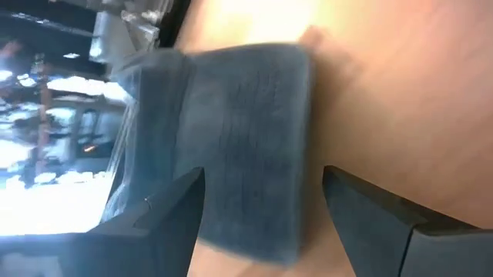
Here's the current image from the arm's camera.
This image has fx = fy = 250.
(1) How far is it, along the gripper's heading, from the fingertips to the blue hat @ (246,138)? Measure in centimetres. Digits only.
Solution: 3.3
(2) The blue hat @ (246,138) sits on which side of the fingers, left or right?
Solution: left
(3) how far up or down should you move the gripper, in its own frame, to line up on the blue hat @ (246,138)? Measure in centimetres. Digits only. Positive means up.
Solution: 0.8
